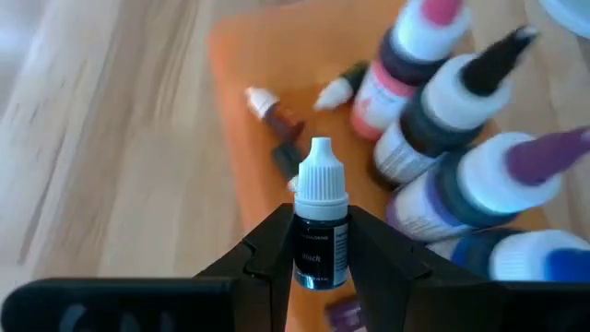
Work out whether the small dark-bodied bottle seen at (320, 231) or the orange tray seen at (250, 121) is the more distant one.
The orange tray is further.
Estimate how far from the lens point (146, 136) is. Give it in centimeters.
Estimated at 20.6 centimeters.
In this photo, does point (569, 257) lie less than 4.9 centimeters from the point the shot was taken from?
No.
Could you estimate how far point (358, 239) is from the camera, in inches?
Around 3.5 inches.
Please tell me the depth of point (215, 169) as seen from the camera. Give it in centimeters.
The camera is 19.9 centimeters from point (215, 169).
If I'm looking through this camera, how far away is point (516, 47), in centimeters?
Approximately 9.4 centimeters.
